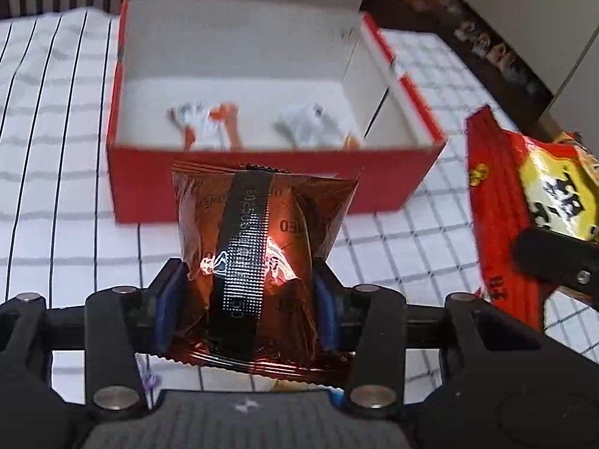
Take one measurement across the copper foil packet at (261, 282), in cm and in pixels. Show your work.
True size ≈ 6.6 cm
Edges: (259, 375), (264, 169)
Size in pixels = √((264 - 259)² + (375 - 169)²) = 206 px
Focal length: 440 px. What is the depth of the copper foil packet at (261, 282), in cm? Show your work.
Depth = focal length × true size / size in pixels = 440 × 6.6 / 206 = 14.1 cm
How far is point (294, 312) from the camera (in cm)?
12.2
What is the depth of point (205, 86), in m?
0.507
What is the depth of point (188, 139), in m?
0.414
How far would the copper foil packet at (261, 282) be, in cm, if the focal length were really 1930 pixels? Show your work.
Depth = focal length × true size / size in pixels = 1930 × 6.6 / 206 = 61.8 cm
